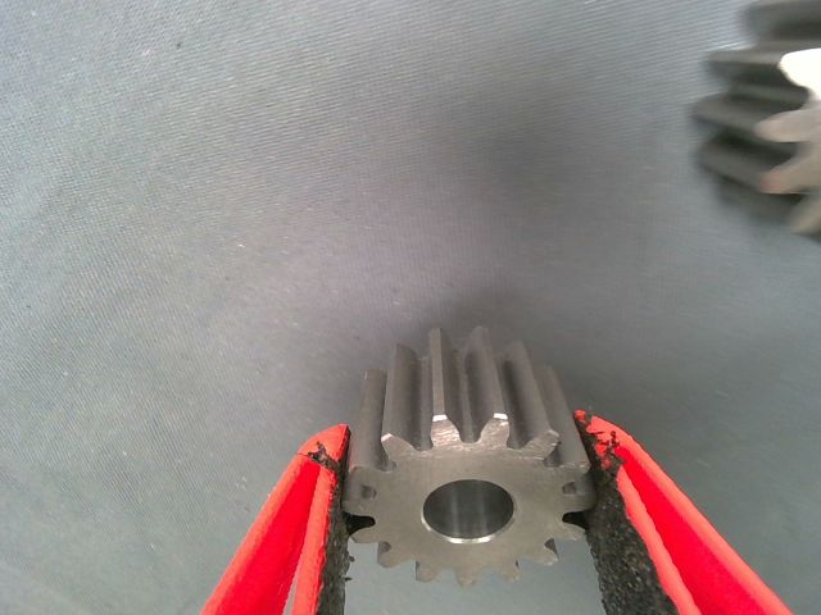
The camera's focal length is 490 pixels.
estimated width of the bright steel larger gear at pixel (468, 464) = 0.037 metres
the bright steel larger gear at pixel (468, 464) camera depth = 0.075 metres
